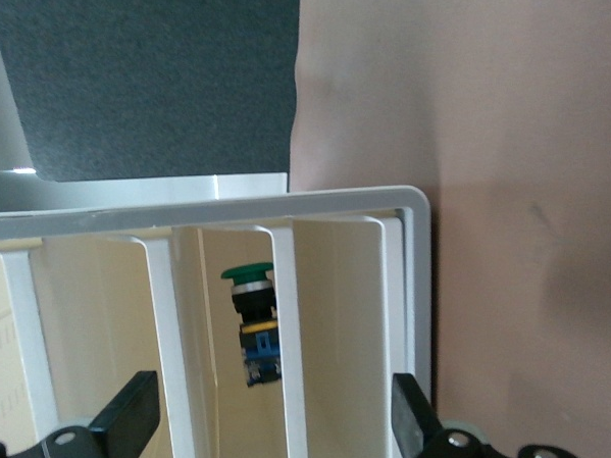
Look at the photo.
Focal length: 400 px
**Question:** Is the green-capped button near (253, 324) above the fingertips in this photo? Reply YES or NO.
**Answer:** YES.

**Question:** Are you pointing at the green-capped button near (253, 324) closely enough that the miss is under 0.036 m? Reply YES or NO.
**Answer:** YES

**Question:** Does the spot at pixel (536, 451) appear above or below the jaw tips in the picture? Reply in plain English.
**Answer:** The spot at pixel (536, 451) appears below the jaw tips in the picture.

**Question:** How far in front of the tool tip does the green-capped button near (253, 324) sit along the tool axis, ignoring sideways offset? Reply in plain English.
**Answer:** The gripper's remaining advance to be level with the green-capped button near (253, 324) is 90 mm.

